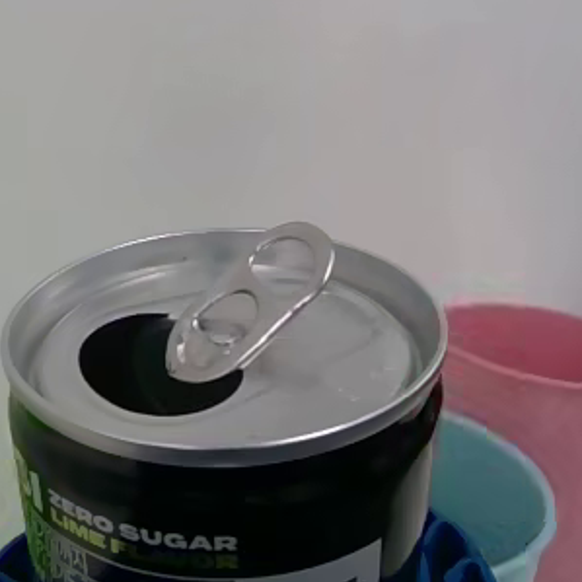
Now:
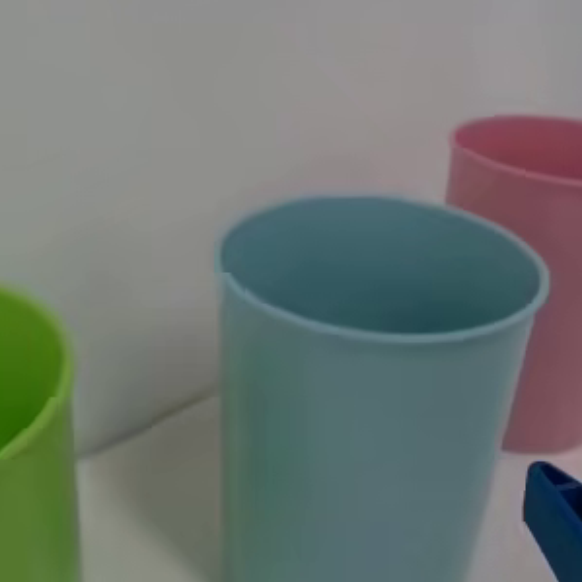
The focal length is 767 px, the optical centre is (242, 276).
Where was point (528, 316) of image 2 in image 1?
[537, 560]
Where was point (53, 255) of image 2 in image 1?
out of view
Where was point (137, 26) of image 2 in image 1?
[104, 204]
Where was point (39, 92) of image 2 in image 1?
out of view
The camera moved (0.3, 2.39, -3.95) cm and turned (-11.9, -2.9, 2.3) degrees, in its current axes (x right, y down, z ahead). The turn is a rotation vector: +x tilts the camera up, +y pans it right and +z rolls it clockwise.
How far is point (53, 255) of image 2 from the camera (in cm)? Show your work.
Match in image 1: out of view, so can't triangulate
Depth by eye: about 50.1 cm
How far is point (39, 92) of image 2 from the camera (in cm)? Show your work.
Match in image 1: out of view, so can't triangulate
Depth by eye: about 45.4 cm
